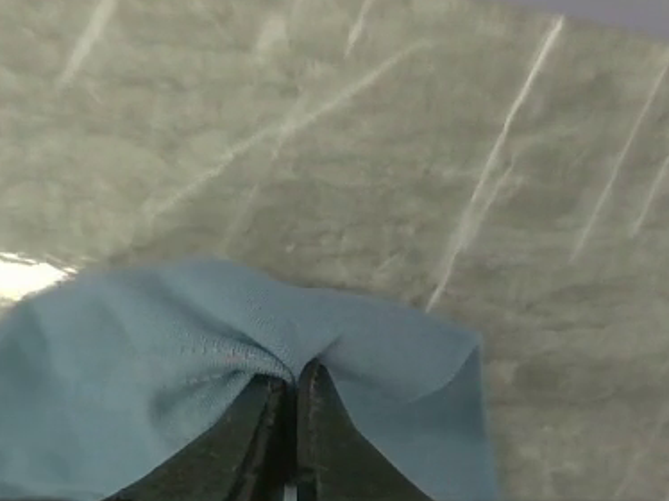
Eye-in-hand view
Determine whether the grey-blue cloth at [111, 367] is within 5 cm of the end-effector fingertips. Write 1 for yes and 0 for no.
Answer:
0
